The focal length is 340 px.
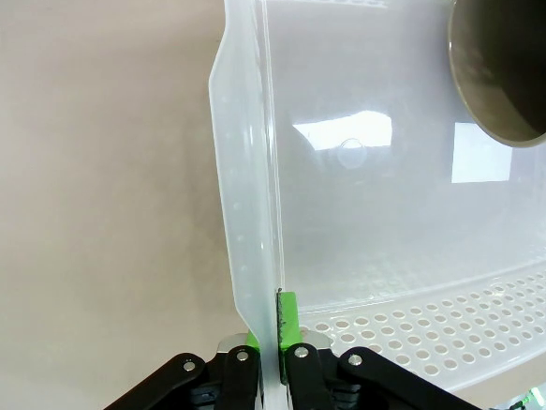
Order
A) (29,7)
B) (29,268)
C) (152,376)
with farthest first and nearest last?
(29,268) → (29,7) → (152,376)

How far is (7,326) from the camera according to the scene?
185 mm

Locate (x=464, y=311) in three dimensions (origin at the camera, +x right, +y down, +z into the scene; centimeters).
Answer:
(13.5, 7.2, 20.3)

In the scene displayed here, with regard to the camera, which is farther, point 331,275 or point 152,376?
point 331,275

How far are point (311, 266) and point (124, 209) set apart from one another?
0.117 metres

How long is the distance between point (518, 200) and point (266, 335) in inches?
9.19

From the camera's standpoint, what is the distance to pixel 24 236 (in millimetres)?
170

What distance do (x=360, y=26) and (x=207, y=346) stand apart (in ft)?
0.725

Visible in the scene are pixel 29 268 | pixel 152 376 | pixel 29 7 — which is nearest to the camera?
pixel 152 376

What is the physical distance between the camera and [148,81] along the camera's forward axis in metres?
0.160

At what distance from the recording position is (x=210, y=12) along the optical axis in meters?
0.154

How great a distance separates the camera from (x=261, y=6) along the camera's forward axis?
0.156 metres

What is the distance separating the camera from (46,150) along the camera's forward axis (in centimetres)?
15.9

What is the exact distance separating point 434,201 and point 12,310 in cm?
30.2

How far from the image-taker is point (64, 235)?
17.5 centimetres

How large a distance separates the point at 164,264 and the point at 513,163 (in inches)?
10.03

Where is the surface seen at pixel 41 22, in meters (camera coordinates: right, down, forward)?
(-0.125, -0.102, 0.136)

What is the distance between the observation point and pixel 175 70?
0.528 feet

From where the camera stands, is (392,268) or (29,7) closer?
(29,7)

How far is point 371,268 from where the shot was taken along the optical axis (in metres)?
0.215

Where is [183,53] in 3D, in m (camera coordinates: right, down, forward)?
(-0.045, -0.078, 0.159)

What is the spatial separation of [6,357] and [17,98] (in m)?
0.203
